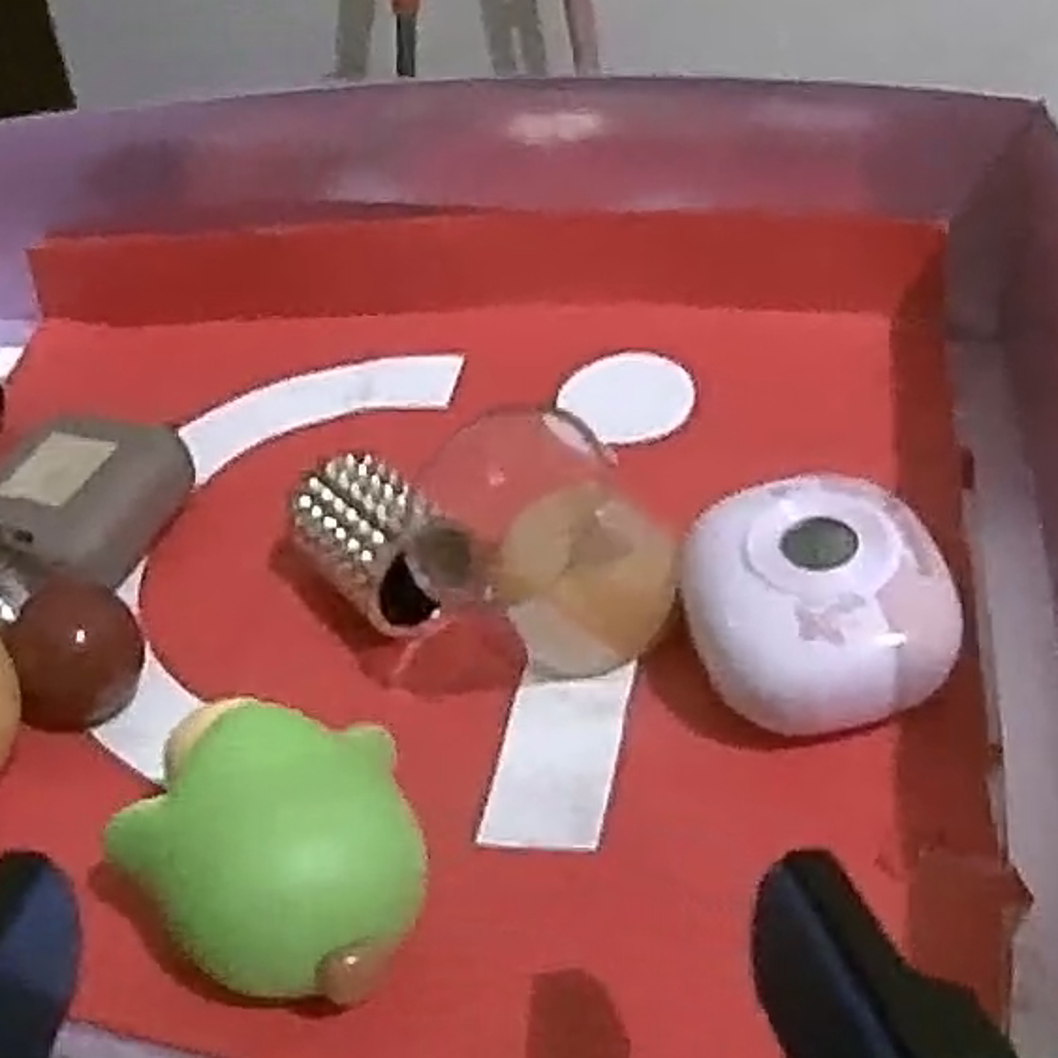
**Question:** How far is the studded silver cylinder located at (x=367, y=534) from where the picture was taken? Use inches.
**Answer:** 8.3

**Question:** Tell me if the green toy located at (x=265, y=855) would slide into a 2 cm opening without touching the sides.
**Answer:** no

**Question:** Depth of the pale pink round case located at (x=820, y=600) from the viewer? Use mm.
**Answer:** 175

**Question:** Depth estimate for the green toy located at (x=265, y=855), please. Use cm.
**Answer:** 15.2

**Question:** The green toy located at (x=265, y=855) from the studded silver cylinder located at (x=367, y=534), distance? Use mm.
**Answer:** 76

